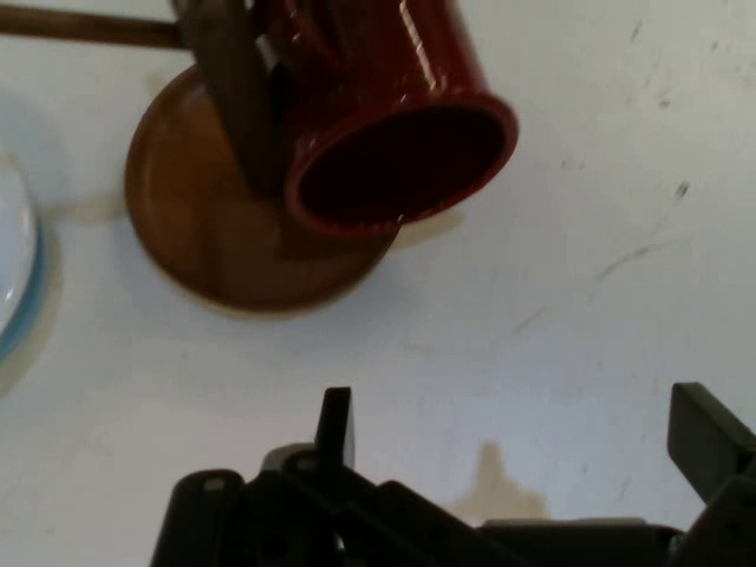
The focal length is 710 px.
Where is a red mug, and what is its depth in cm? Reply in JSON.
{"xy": [397, 129], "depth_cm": 35.3}
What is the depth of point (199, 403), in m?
0.363
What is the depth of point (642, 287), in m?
0.377
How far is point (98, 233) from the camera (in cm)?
39.0
